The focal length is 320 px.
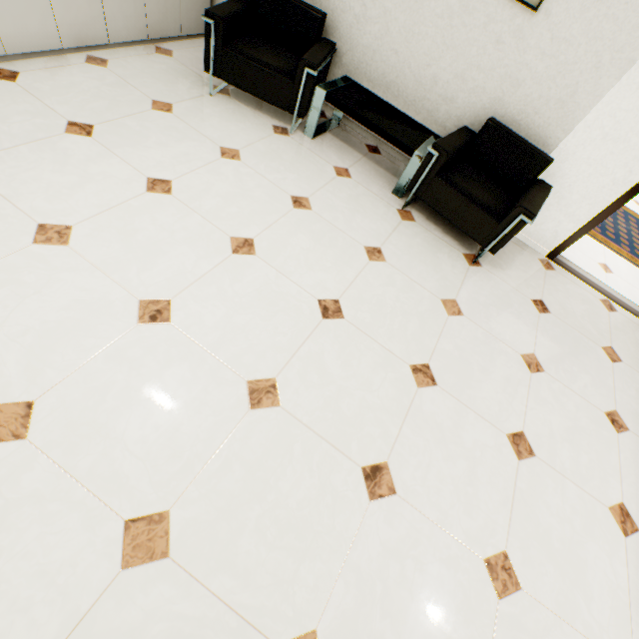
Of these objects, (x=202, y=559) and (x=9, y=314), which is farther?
(x=9, y=314)

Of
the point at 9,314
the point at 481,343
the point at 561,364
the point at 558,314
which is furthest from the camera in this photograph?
the point at 558,314

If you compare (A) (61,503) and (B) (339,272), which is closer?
(A) (61,503)

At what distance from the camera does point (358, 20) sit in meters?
3.04

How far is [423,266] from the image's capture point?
2729mm

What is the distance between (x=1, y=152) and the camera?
2.01 meters

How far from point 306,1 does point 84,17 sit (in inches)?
78.6

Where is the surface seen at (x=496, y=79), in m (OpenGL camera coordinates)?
(1.56, 2.11, -2.81)

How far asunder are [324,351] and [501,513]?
4.33ft

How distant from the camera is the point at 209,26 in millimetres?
2703

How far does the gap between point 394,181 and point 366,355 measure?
2.18m

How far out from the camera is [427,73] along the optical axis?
9.93 feet

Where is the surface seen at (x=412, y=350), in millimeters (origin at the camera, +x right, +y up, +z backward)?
(639, -215, -2188)

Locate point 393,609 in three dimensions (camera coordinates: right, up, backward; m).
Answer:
(0.32, -1.25, -1.38)

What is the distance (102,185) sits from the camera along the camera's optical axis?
6.94 ft

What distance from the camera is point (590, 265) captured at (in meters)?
3.72

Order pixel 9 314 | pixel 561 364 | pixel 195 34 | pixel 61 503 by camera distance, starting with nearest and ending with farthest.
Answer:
1. pixel 61 503
2. pixel 9 314
3. pixel 561 364
4. pixel 195 34

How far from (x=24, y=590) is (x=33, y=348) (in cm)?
94

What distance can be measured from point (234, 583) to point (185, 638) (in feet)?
0.69

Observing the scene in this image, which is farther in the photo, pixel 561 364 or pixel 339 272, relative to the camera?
pixel 561 364

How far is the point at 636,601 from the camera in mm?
1735

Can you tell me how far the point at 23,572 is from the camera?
1106 millimetres

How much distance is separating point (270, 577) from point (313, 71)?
11.5ft
